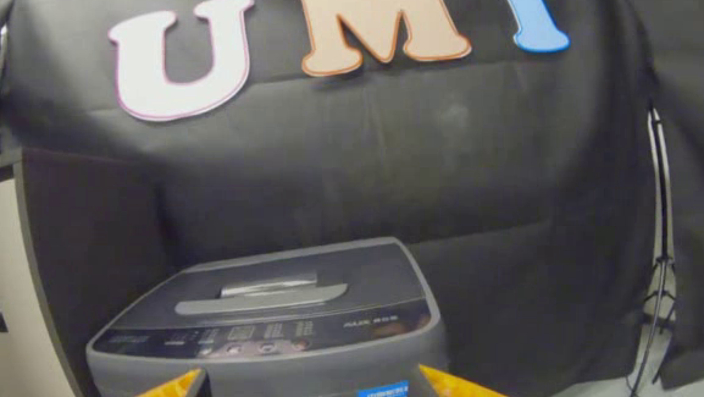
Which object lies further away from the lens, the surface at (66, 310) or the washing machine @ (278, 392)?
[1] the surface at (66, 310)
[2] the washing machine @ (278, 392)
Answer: [1]
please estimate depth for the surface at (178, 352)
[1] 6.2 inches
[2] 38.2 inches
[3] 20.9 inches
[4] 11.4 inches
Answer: [4]
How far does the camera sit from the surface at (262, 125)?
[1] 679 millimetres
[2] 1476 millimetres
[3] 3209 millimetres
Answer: [1]
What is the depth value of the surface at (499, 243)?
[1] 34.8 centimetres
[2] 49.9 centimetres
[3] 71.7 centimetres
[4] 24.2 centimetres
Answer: [3]
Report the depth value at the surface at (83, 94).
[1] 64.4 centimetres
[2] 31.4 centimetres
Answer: [1]
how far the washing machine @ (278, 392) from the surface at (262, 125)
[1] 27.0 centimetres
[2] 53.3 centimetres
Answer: [2]
